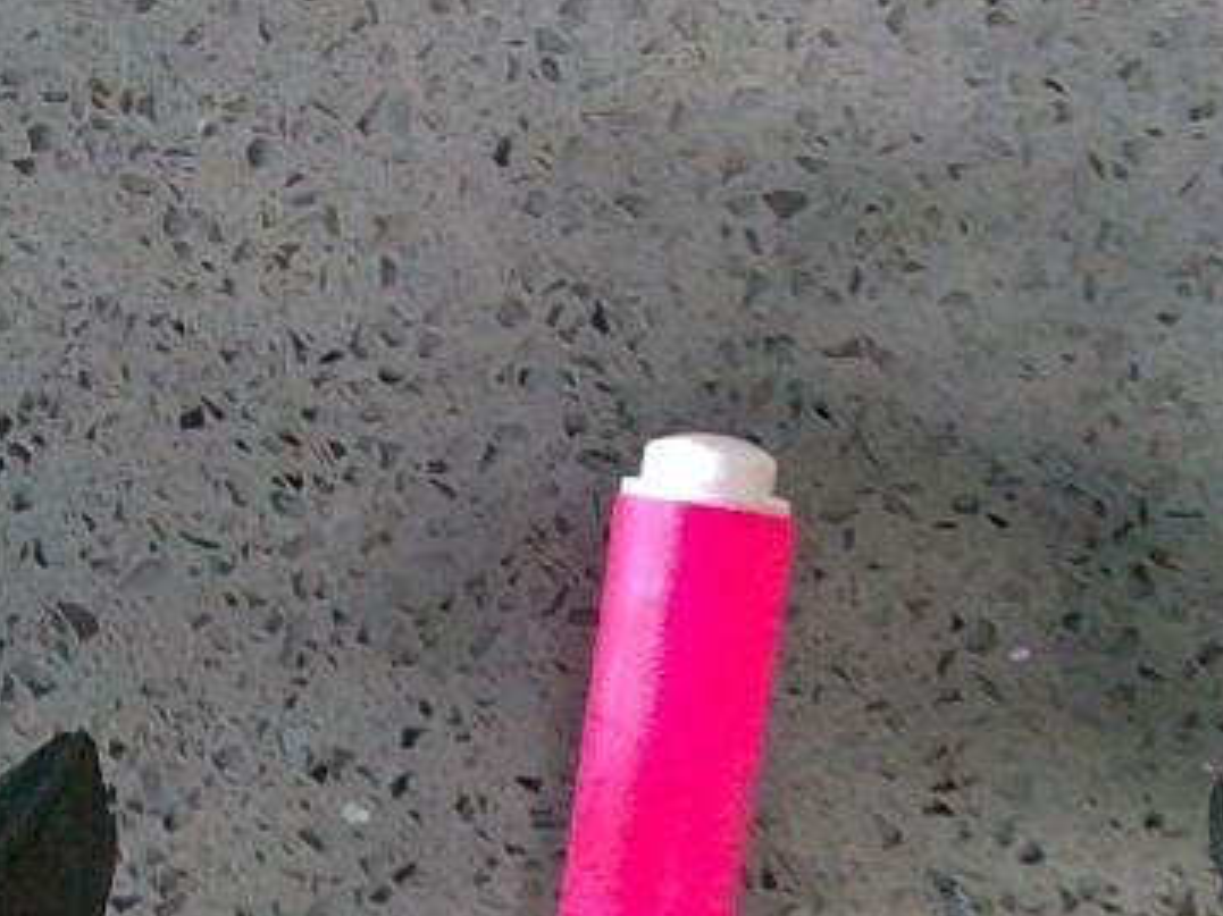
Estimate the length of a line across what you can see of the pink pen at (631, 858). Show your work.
Actual size ≈ 1.5 cm
Endpoints: (569, 849), (741, 874)
Size in the image = sqrt((741 - 569)^2 + (874 - 849)^2) = 174 px
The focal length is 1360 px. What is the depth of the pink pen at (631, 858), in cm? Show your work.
Depth = focal length * actual size / size in the image = 1360 * 1.5 / 174 = 11.7 cm
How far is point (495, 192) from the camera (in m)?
0.127
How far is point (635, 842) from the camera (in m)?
0.114
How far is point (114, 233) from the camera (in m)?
0.130
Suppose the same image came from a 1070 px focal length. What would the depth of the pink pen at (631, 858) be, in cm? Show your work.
Depth = focal length * actual size / size in the image = 1070 * 1.5 / 174 = 9.2 cm
